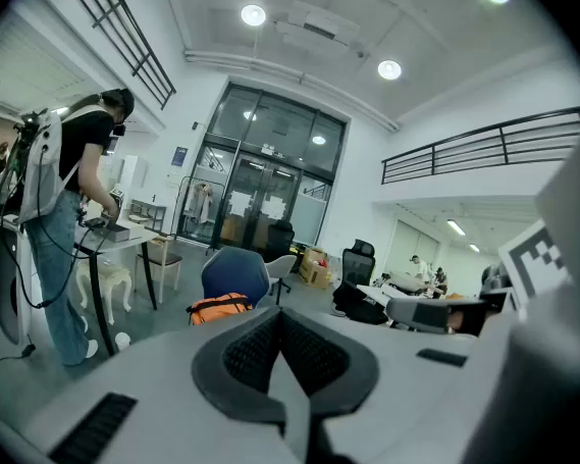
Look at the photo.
1. Now determine: the bag at pixel (218, 306) or pixel (242, 111), which is farther from the camera?
pixel (242, 111)
2. depth check: pixel (227, 287) beyond pixel (336, 129)? (Y/N)
N
3. Depth ordering question: pixel (257, 112) in front of pixel (192, 210) relative to the camera? (Y/N)
N
